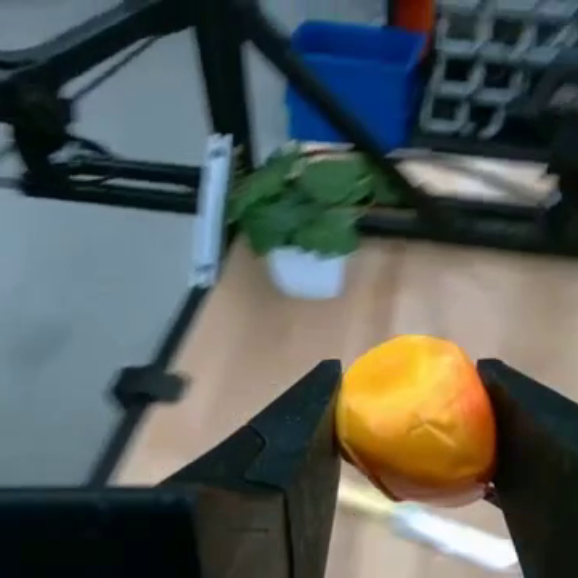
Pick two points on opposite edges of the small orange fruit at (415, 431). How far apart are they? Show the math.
True span ~ 2.9 cm
Endpoints: (415, 334), (415, 500)
Span in the image = 500 - 334 = 166 px
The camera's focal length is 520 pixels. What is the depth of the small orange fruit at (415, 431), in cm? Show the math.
Depth = focal length * true span / span in the image = 520 * 2.9 / 166 = 9.1 cm
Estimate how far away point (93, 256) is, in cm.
173.1
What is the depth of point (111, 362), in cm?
141.8
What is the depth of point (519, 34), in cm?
208.9
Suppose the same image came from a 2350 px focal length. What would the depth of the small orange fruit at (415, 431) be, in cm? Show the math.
Depth = focal length * true span / span in the image = 2350 * 2.9 / 166 = 41.1 cm
